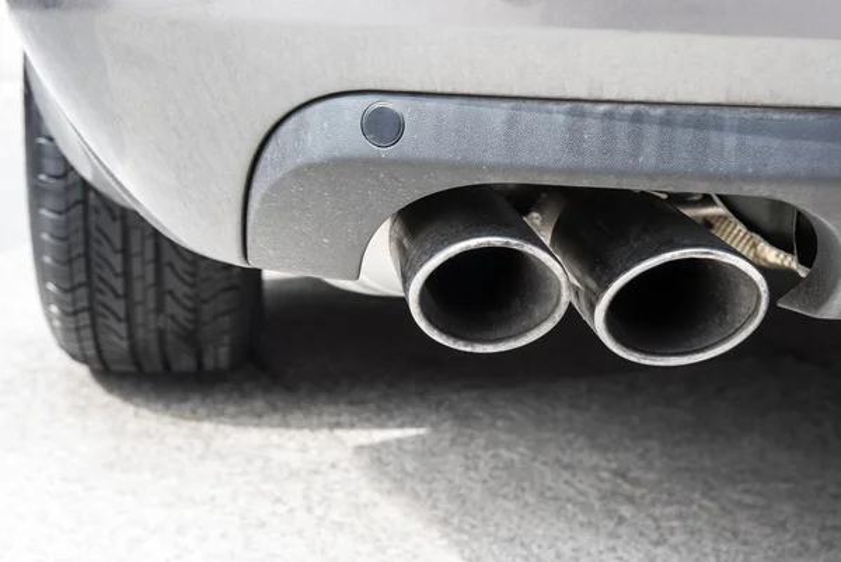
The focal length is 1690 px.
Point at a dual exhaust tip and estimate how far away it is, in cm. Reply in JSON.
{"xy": [579, 266], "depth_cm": 87.6}
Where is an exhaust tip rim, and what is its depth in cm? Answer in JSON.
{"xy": [690, 355], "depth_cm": 85.6}
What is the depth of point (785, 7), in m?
0.778
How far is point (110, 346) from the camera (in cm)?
126.4
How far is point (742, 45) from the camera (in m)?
0.785
